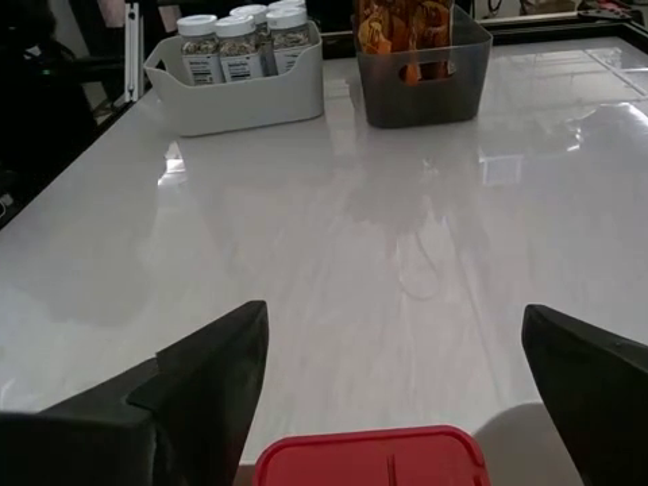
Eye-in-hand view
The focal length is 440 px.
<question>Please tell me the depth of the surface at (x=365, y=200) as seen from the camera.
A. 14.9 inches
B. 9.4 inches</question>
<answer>A</answer>
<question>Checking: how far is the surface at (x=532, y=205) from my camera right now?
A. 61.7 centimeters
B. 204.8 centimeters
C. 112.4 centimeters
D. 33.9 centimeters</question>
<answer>D</answer>
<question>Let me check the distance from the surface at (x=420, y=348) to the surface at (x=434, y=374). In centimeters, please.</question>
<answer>1.8 centimeters</answer>
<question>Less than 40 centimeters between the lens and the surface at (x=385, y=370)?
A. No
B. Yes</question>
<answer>B</answer>
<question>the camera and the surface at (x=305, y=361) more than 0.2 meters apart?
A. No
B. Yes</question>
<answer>B</answer>
